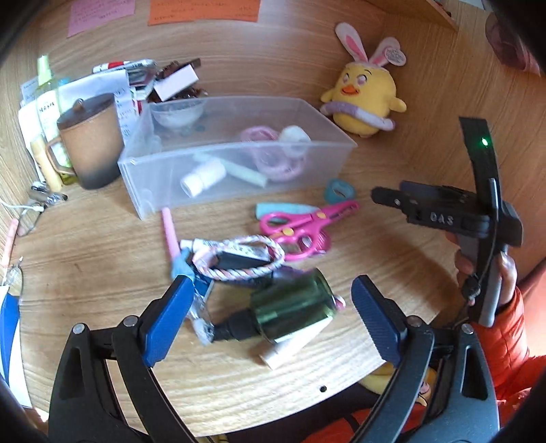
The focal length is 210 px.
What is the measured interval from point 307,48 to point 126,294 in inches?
20.71

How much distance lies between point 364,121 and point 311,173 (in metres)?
0.209

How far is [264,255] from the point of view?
18.2 centimetres

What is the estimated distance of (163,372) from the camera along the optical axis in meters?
0.112

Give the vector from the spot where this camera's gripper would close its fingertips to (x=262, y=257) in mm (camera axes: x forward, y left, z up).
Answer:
(49, 8, 3)

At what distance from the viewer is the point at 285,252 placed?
0.185m

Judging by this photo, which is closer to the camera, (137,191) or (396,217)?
(137,191)

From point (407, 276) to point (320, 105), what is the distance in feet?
1.480

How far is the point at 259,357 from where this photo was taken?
0.444 ft

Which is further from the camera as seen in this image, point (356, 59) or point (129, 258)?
point (356, 59)

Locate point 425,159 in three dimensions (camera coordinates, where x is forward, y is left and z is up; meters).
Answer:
(0.350, -0.330, 0.131)

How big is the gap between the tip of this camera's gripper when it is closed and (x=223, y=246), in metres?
0.058

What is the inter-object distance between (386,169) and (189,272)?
0.371m

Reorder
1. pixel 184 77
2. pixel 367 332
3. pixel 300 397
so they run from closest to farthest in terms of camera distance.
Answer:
pixel 300 397 < pixel 367 332 < pixel 184 77

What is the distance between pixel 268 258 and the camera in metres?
0.177

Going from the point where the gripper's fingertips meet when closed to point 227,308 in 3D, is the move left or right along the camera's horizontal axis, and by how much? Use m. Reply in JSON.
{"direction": "left", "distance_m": 0.037}

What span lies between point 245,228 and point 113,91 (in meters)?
0.273

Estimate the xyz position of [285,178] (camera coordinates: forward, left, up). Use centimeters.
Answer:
(24.0, -1.5, 4.9)

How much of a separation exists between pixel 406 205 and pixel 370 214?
0.099 m

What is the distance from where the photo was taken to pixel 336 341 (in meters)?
0.150

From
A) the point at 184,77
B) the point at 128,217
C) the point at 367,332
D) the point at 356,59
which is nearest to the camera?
the point at 367,332

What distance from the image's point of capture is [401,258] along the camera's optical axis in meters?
0.218

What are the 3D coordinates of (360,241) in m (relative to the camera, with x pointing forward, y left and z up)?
(0.226, -0.102, -0.024)

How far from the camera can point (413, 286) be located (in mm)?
193

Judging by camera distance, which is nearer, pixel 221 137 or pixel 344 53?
pixel 221 137

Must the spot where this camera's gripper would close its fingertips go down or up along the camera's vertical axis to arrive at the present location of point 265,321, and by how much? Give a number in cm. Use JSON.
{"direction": "down", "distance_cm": 2.9}

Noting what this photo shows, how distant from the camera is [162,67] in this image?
27.8cm
